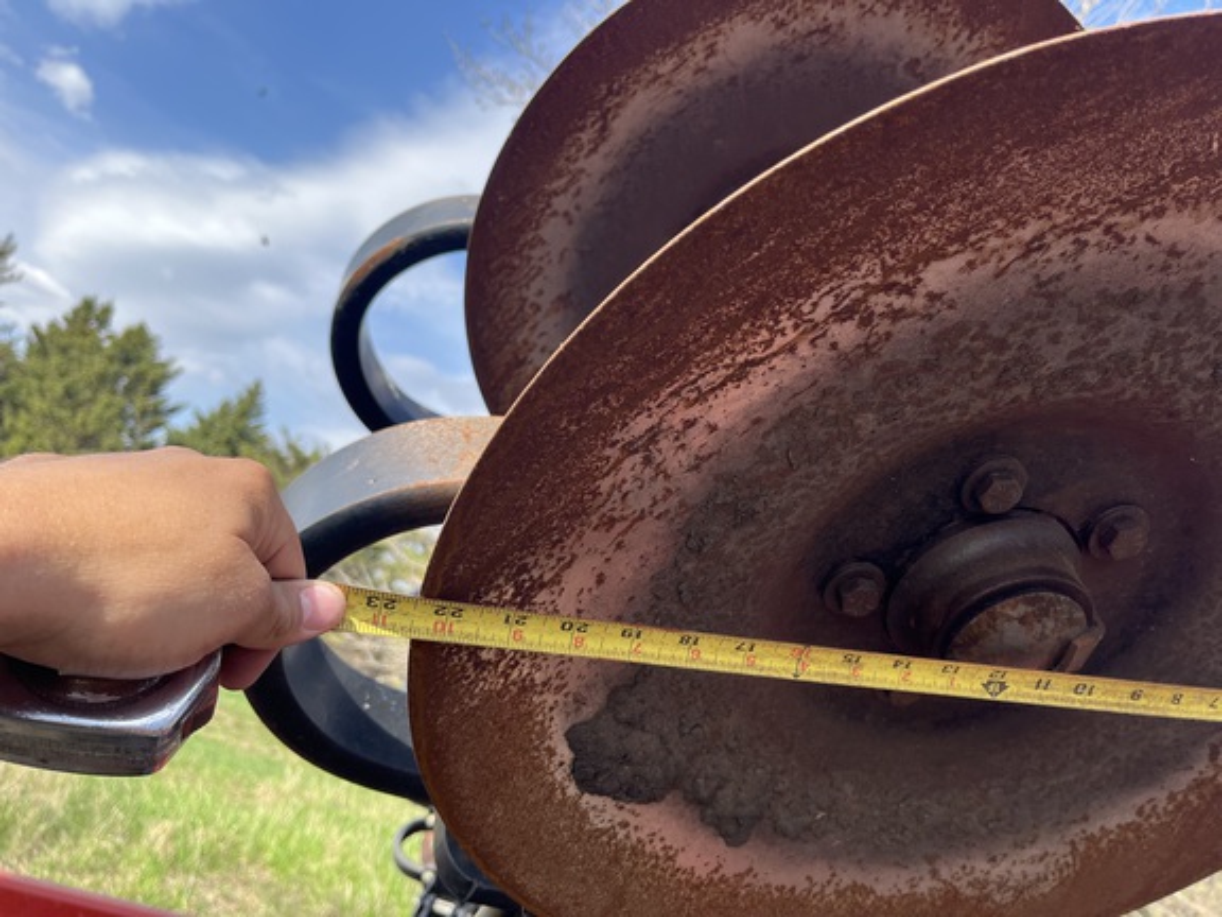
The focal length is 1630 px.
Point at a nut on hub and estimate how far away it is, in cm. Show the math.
Position in the image: (998, 597)
Edge pixels: (889, 601), (1087, 593)
Size in the image = √((1087 − 889)² + (601 − 593)²) = 198 px
Actual size ≈ 10.1 cm
Depth = focal length × actual size ÷ size in the image = 1630 × 10.1 ÷ 198 = 83.1 cm
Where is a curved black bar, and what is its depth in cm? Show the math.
Position in the image: (332, 533)
Edge pixels: (323, 767), (399, 427)
Size in the image = √((399 − 323)² + (767 − 427)²) = 348 px
Actual size ≈ 19.9 cm
Depth = focal length × actual size ÷ size in the image = 1630 × 19.9 ÷ 348 = 93.2 cm
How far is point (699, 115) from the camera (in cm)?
114.2
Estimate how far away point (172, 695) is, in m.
0.70
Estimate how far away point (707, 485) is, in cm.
77.0
